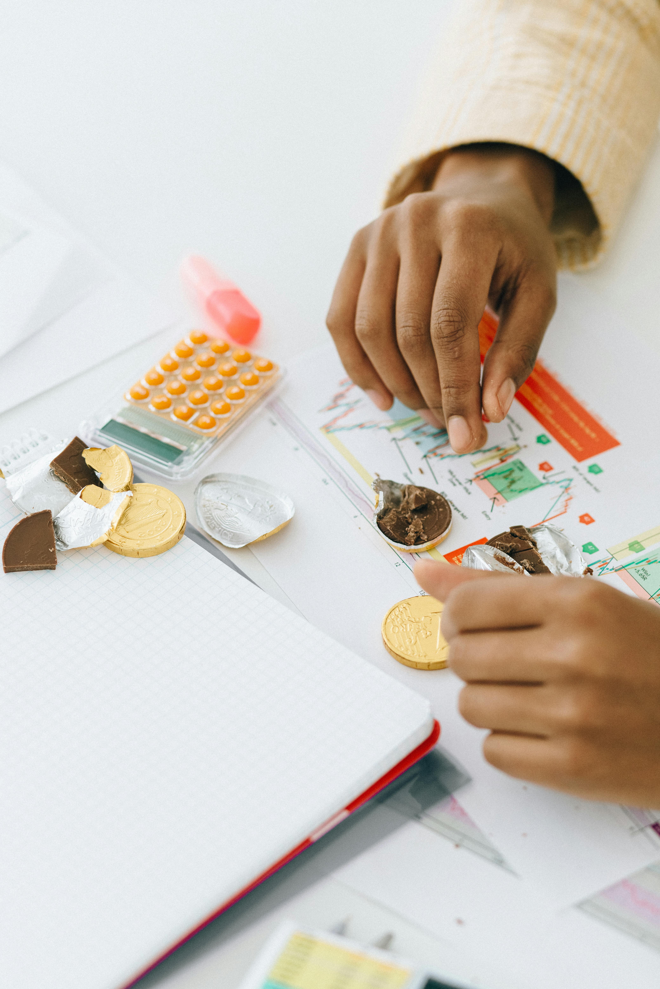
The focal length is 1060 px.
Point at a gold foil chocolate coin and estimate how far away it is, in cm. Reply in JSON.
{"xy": [148, 522], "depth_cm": 43.6}
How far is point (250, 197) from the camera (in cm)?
59.7
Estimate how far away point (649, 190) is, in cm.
58.7
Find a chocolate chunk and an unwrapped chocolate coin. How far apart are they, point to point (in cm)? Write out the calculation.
Chocolate chunk: at (412, 513), depth: about 45.0 cm
Unwrapped chocolate coin: at (528, 553), depth: about 42.8 cm
Gap across the image: about 4.8 cm
Depth gap = 45.0 - 42.8 = 2.2 cm
Straight-line distance = sqrt(gap across the image^2 + depth gap^2) = sqrt(4.8^2 + 2.2^2) = 5.3 cm
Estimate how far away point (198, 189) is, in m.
0.600
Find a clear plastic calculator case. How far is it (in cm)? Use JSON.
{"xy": [186, 404], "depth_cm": 48.9}
